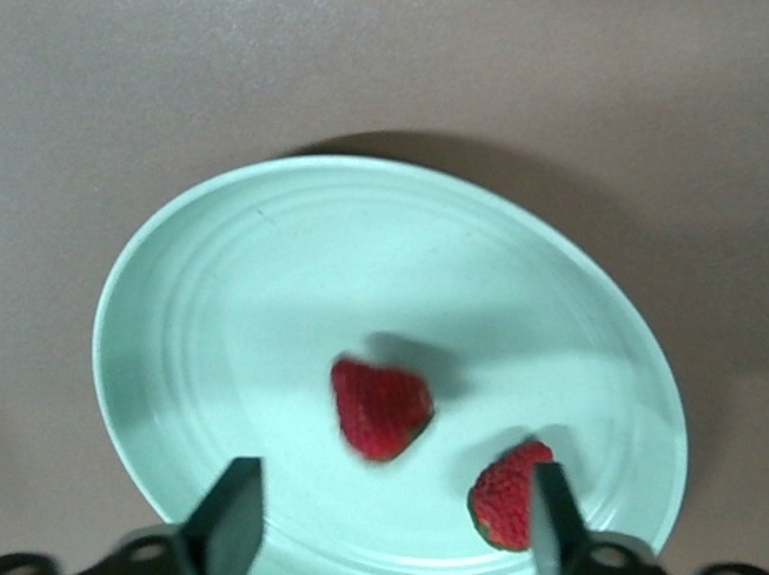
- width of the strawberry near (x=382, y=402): 32 mm
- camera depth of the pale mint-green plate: 215 mm
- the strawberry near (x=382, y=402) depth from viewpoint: 208 mm
